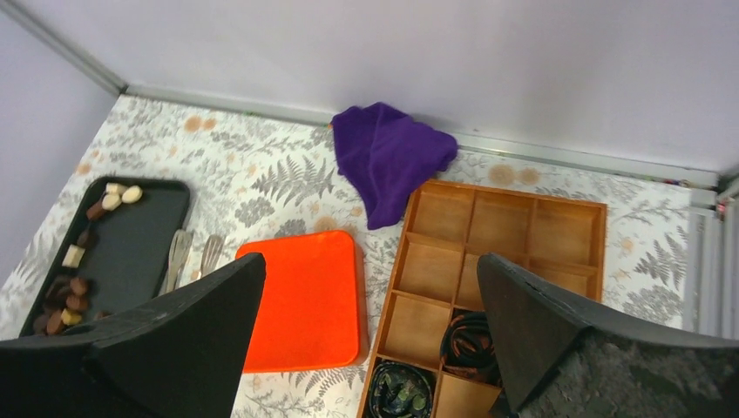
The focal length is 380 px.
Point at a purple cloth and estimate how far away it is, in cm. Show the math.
Pixel: (393, 151)
Edges: (348, 178), (437, 131)
Span in the image = √((437 - 348)² + (178 - 131)²) = 101 px
Actual span ≈ 16.1 cm
Depth = focal length × actual span / span in the image = 380 × 16.1 / 101 = 60.6 cm
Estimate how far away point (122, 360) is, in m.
0.065
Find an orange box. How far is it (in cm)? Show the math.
Pixel: (308, 337)
Edges: (298, 236), (306, 369)
Span in the image = √((306 - 298)² + (369 - 236)²) = 133 px
Actual span ≈ 18.1 cm
Depth = focal length × actual span / span in the image = 380 × 18.1 / 133 = 51.7 cm
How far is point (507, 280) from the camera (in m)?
0.116
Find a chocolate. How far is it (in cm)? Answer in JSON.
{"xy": [75, 300], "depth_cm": 65.4}
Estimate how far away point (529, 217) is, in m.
0.531
